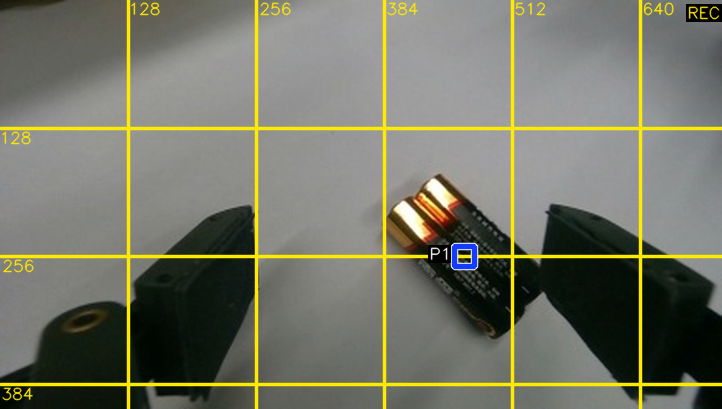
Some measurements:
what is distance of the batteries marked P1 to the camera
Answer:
11.7 cm
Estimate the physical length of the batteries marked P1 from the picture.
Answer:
5.0 cm
